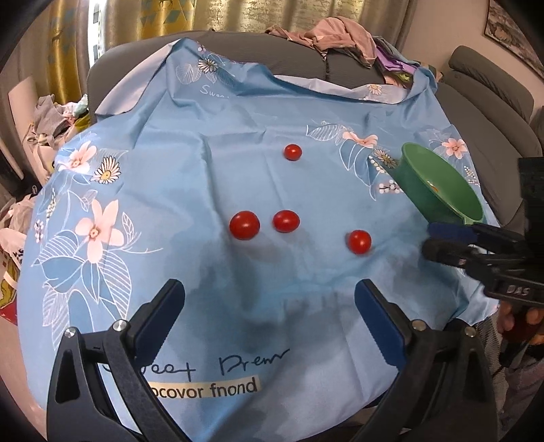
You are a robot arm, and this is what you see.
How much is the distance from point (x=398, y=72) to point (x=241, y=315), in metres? About 0.920 metres
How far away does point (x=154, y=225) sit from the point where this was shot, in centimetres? About 20.9 centimetres
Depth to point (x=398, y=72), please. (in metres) About 0.541 metres
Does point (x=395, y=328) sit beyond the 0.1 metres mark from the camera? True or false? False
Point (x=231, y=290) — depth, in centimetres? About 16.1 centimetres
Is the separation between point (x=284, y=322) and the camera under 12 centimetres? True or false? False
